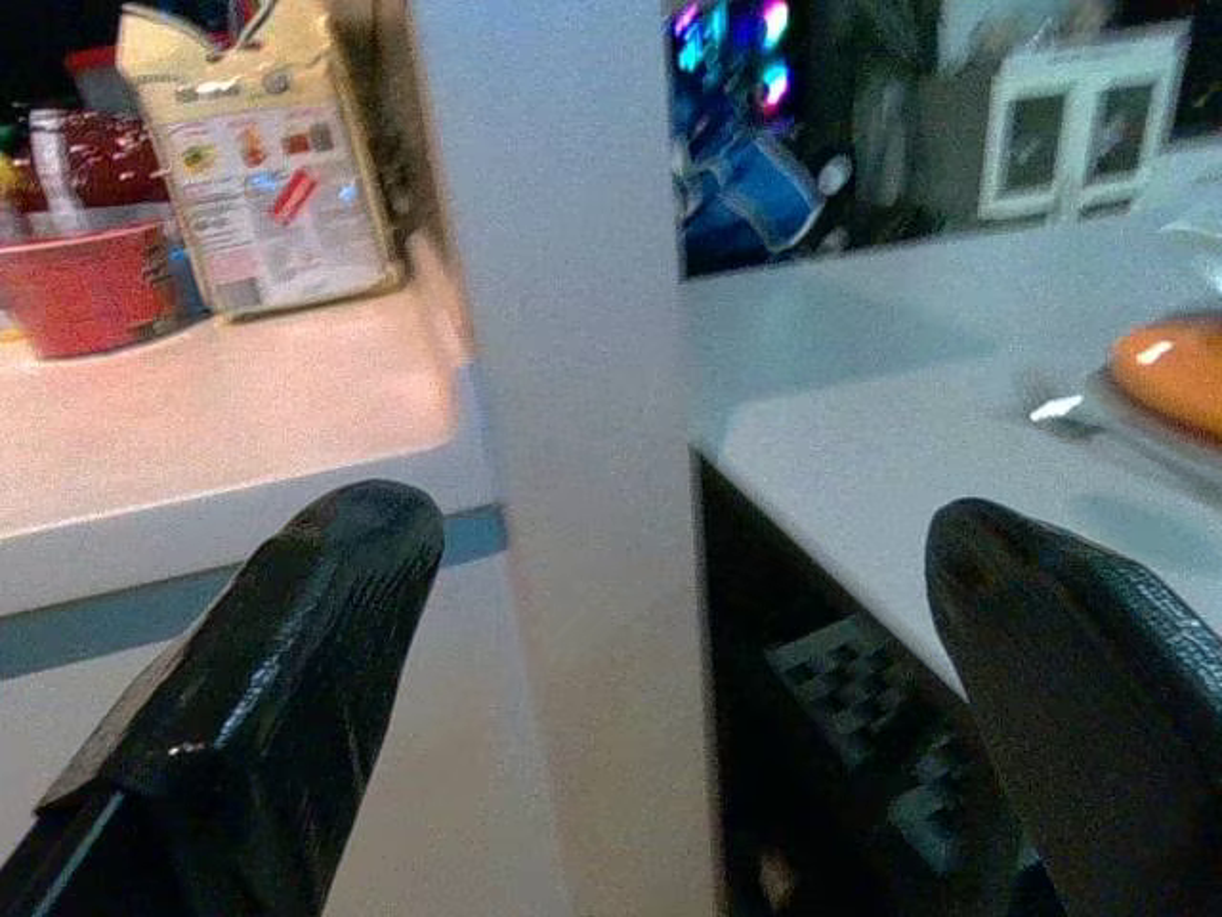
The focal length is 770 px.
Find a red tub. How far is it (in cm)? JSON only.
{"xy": [88, 287], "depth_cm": 51.7}
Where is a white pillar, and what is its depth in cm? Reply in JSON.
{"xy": [556, 384], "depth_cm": 32.8}
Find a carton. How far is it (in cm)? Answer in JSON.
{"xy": [247, 172], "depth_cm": 53.8}
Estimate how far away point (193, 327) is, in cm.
58.4
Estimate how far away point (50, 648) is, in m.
0.32
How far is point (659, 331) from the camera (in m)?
0.33
